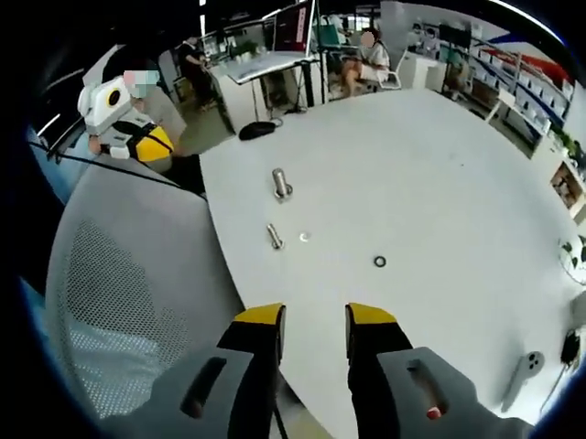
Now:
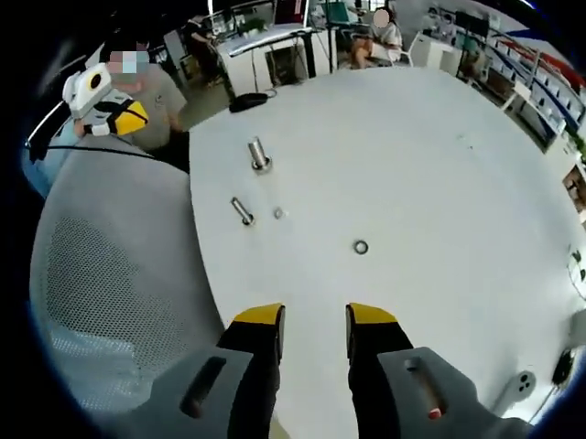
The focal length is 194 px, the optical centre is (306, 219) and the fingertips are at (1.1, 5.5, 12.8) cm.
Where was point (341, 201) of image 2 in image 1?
[358, 223]
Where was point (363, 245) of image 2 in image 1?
[382, 260]
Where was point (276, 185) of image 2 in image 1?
[299, 210]
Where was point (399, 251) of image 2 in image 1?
[411, 261]
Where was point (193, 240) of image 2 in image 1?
[221, 265]
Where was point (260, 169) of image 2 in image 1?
[282, 197]
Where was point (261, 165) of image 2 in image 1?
[283, 194]
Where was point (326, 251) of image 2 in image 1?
[350, 266]
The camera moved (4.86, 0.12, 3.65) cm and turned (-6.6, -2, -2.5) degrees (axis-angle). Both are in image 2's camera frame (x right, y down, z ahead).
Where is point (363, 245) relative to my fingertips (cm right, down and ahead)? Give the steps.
Same point in image 1: (382, 260)
Lens distortion: too large to triangulate
Depth ≈ 24.2 cm
Right of the camera ≈ 7.4 cm
Down from the camera ≈ 3.4 cm
From the fingertips = (right, down, depth) − fingertips = (7.4, 3.4, 24.2) − (1.1, 5.5, 12.8) = (6.3, -2.1, 11.4) cm
Would the fingertips close on that exact spot? no
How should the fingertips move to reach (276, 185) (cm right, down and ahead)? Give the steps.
Same point in image 1: (299, 210)
Lens distortion: small
Corrected for the turn = (299, 210) rotated by (6.6, 2, 2.5) degrees = (307, 187)
Parallax in x = 307 − 276 = 31 px
Pixels from centre = 307 − 306 = 1 px
Depth = (focal length × move right − pixels from centre × move ahead) / parallax = (194 × 4.86 − 1 × 3.65) / 31 = (942.84 − 3.65) / 31 = 939.19 / 31 = 30.3 cm
Right of the camera = (x − centre x) × depth / focal length = (276 − 306) × 30.3 / 194 = -4.7 cm
Down from the camera = (y − centre y) × depth / focal length = (185 − 219) × 30.3 / 194 = -5.3 cm
From the fingertips = (right, down, depth) − fingertips = (-4.7, -5.3, 30.3) − (1.1, 5.5, 12.8) = (-5.8, -10.8, 17.5) cm
Would the fingertips close on that exact spot? no
